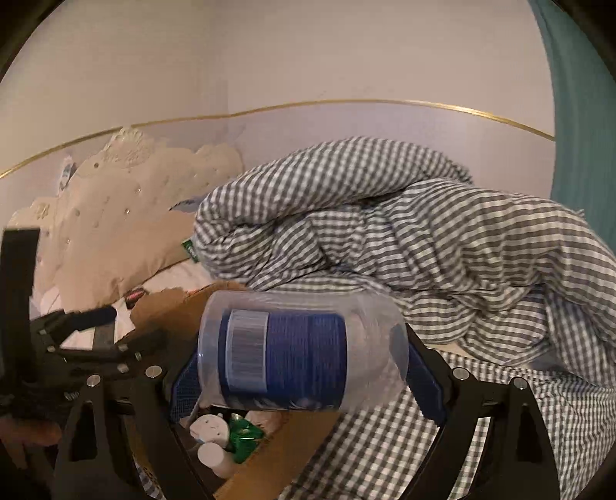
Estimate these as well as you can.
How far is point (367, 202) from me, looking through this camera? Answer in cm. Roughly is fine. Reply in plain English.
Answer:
The camera sees point (367, 202) at a depth of 52 cm.
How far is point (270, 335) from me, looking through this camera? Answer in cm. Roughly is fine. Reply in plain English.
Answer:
The camera sees point (270, 335) at a depth of 9 cm.
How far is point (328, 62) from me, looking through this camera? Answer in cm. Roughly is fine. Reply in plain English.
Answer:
The camera sees point (328, 62) at a depth of 101 cm.
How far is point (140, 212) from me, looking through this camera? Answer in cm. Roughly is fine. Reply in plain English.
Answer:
The camera sees point (140, 212) at a depth of 97 cm.
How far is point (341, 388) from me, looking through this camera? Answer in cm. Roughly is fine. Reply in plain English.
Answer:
The camera sees point (341, 388) at a depth of 8 cm.
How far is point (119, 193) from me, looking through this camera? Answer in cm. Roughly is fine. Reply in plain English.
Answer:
The camera sees point (119, 193) at a depth of 86 cm.
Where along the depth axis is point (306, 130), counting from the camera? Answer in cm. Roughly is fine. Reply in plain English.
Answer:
Point (306, 130) is at a depth of 127 cm.
